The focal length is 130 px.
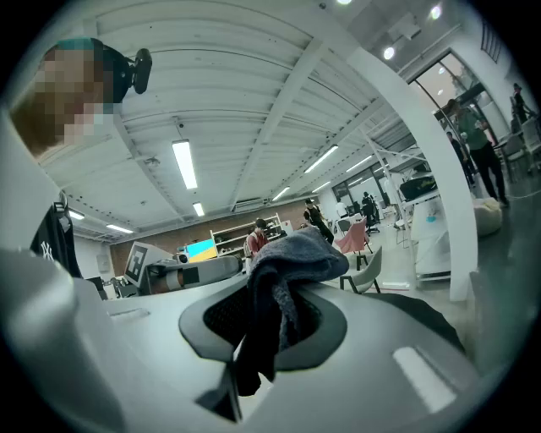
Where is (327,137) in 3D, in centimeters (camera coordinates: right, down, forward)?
(144.4, -184.5, 271.2)

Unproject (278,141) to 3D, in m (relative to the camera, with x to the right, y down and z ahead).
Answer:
(0.203, -1.458, 2.426)

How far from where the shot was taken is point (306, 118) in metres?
1.958

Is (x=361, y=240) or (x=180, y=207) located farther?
(x=180, y=207)

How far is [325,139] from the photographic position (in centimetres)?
275.9

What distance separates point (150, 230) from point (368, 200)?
815.0 cm

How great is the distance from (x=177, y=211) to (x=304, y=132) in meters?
4.392

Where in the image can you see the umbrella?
[431,325]

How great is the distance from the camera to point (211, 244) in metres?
4.678

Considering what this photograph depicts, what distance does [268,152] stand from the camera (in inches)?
106.81

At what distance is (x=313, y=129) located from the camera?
2.317m

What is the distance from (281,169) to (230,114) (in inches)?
99.51

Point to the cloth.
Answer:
[285, 275]

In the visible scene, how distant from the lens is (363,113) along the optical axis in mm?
1898

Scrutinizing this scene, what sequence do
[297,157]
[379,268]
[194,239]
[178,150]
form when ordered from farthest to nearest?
1. [194,239]
2. [297,157]
3. [178,150]
4. [379,268]

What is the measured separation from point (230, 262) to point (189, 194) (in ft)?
12.366

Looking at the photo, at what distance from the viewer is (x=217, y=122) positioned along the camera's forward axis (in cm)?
150.9

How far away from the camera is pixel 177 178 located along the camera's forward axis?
234.2 cm

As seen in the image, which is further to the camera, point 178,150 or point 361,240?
point 361,240
